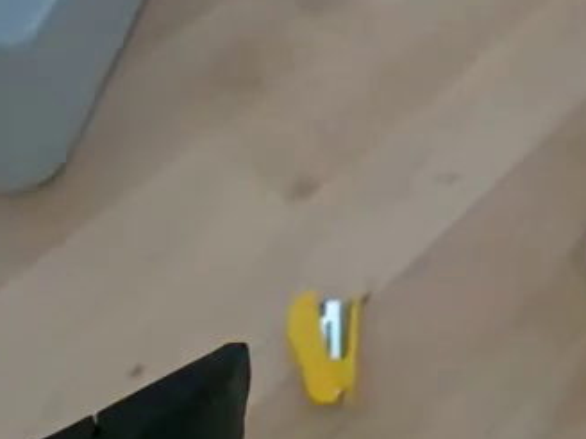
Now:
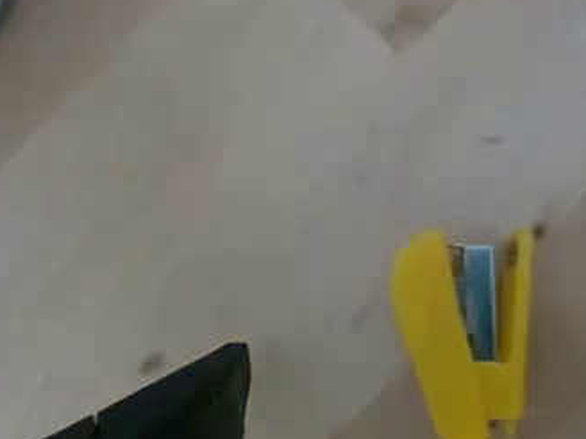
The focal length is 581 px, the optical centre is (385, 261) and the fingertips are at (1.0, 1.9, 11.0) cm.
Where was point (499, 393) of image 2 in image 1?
[343, 373]
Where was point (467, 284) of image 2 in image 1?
[326, 320]
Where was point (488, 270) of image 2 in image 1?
[338, 312]
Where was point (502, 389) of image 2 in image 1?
[345, 371]
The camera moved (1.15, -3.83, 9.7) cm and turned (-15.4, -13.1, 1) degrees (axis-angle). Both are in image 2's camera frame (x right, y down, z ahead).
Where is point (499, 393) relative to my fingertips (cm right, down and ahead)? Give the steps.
Match in image 1: (343, 373)
Lens distortion: small
Corrected for the turn = (343, 373) rotated by (15.4, 13.1, -1) degrees = (478, 215)
Parallax in y = 215 − 393 = -178 px
Pixels from centre = 215 − 261 = -46 px
Depth = (focal length × move down − pixels from centre × move ahead) ÷ parallax = (581 × (-3.83) − (-46) × 9.7) ÷ (-178) = (-2225.23 − (-446.2)) ÷ (-178) = -1779.03 ÷ (-178) = 10.0 cm
Right of the camera = (x − centre x) × depth ÷ focal length = (499 − 385) × 10.0 ÷ 581 = 2.0 cm
Down from the camera = (y − centre y) × depth ÷ focal length = (393 − 261) × 10.0 ÷ 581 = 2.3 cm
From the fingertips = (right, down, depth) − fingertips = (2.0, 2.3, 10.0) − (1.0, 1.9, 11.0) = (1.0, 0.4, -1.0) cm
Would the fingertips close on that exact spot? yes
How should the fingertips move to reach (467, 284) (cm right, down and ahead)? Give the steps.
Match in image 1: (326, 320)
Lens distortion: small
Corrected for the turn = (326, 320) rotated by (15.4, 13.1, -1) degrees = (460, 162)
Parallax in y = 162 − 284 = -122 px
Pixels from centre = 162 − 261 = -99 px
Depth = (focal length × move down − pixels from centre × move ahead) ÷ parallax = (581 × (-3.83) − (-99) × 9.7) ÷ (-122) = (-2225.23 − (-960.3)) ÷ (-122) = -1264.93 ÷ (-122) = 10.4 cm
Right of the camera = (x − centre x) × depth ÷ focal length = (467 − 385) × 10.4 ÷ 581 = 1.5 cm
Down from the camera = (y − centre y) × depth ÷ focal length = (284 − 261) × 10.4 ÷ 581 = 0.4 cm
From the fingertips = (right, down, depth) − fingertips = (1.5, 0.4, 10.4) − (1.0, 1.9, 11.0) = (0.5, -1.5, -0.6) cm
Would the fingertips close on that exact spot? maybe
